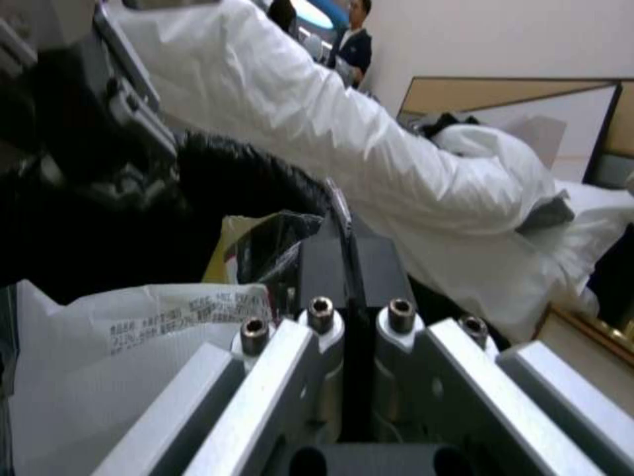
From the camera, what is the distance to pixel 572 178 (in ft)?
4.059

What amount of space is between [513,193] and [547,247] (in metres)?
0.344

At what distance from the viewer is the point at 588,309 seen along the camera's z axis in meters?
1.034

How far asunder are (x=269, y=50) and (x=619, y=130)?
50.91 inches

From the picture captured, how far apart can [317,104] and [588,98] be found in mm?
1267

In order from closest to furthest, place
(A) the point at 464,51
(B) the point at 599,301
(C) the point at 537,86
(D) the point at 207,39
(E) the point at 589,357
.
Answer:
(D) the point at 207,39 < (E) the point at 589,357 < (B) the point at 599,301 < (C) the point at 537,86 < (A) the point at 464,51

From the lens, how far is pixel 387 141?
0.697 metres

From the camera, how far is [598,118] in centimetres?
121.0

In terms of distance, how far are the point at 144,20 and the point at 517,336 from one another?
1108mm

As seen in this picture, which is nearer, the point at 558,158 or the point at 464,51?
the point at 558,158

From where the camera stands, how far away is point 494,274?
896 millimetres

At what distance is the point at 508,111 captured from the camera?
64.15 inches

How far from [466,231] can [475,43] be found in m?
1.665

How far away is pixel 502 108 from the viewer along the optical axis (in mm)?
1674

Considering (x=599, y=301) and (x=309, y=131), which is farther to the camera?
(x=599, y=301)

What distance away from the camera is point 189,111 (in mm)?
586

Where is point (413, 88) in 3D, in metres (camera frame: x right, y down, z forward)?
(0.758, -0.912, 2.561)

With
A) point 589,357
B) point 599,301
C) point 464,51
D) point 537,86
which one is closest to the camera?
point 589,357

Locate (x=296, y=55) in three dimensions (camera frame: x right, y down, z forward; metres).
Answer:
(-0.043, -0.283, 0.653)

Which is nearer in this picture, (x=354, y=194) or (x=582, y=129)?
(x=354, y=194)

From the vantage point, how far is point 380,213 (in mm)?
742

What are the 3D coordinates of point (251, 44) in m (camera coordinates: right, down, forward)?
(-0.126, -0.280, 0.610)

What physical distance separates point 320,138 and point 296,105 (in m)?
0.066
